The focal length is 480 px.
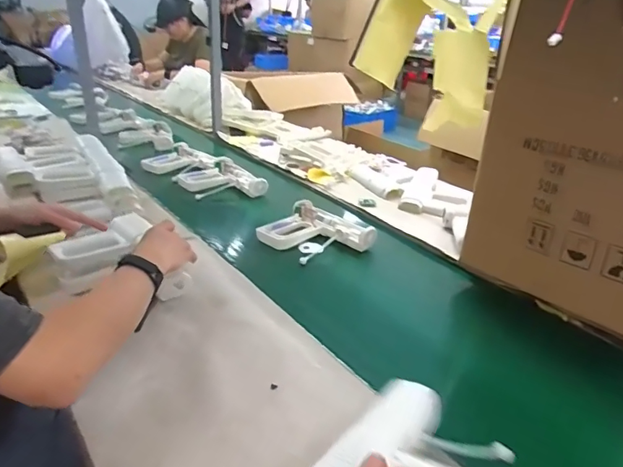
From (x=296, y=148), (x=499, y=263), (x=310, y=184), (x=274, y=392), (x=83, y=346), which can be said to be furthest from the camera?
(x=296, y=148)

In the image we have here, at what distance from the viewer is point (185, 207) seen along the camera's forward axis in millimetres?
1329

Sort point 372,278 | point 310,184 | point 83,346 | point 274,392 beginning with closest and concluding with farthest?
point 83,346 → point 274,392 → point 372,278 → point 310,184

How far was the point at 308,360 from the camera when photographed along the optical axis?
721 mm

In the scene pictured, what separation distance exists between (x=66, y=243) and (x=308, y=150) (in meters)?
0.848

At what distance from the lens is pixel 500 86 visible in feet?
2.628

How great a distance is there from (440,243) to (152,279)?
0.656 metres

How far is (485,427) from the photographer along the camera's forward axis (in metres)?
0.809

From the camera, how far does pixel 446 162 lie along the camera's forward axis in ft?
6.557

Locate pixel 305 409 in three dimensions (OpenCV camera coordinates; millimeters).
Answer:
(-8, 239, 653)

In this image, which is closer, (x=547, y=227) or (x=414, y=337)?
(x=547, y=227)

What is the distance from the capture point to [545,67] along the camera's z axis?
2.407ft

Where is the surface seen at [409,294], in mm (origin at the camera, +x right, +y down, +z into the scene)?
(197, 123, 960)

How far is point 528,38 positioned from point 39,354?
78.6cm

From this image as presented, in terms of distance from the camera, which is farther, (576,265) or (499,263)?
(499,263)

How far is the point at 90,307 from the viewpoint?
1.805ft

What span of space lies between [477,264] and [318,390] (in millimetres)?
396

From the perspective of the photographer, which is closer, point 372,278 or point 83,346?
point 83,346

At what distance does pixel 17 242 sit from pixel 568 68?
942 millimetres

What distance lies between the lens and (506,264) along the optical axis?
84.0cm

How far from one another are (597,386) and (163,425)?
26.49 inches

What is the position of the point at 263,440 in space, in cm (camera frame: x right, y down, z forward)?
(-5.9, 25.6, 59.2)

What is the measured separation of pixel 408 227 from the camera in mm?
1161
